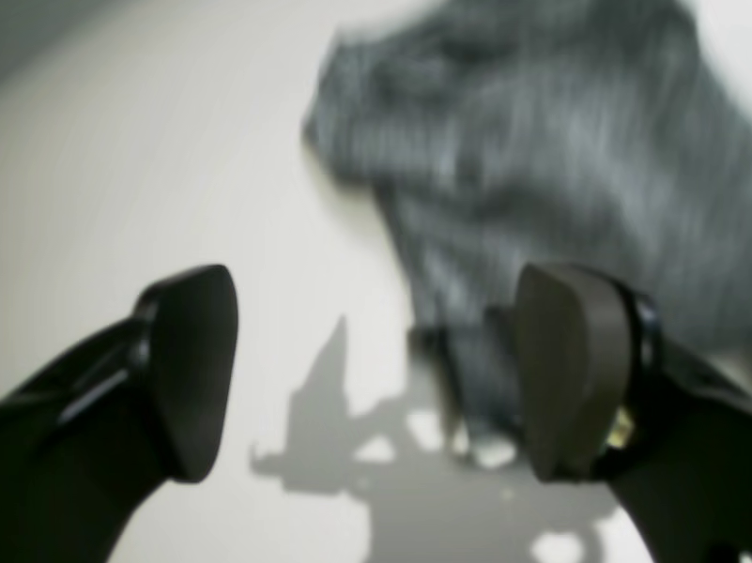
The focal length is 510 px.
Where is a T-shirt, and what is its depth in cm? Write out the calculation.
Pixel: (585, 172)
Edges: (412, 295), (741, 110)
Apparent span = √((741 - 412)² + (295 - 110)²) = 377 px
True span ≈ 16.4 cm
Depth = focal length · true span / apparent span = 510 · 16.4 / 377 = 22.2 cm
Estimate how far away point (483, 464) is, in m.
0.232
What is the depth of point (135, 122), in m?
0.357
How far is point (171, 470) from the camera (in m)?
0.085
